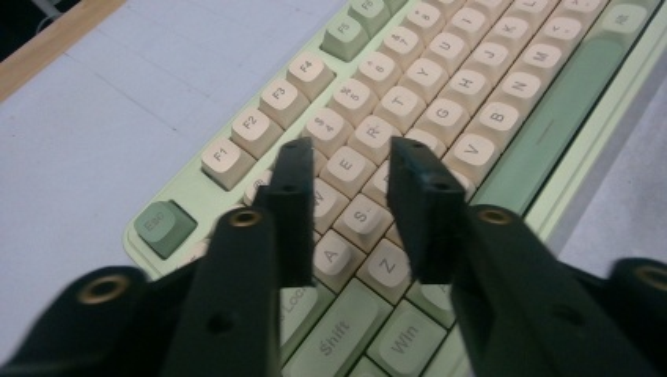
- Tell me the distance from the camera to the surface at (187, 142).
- roughly 237 mm
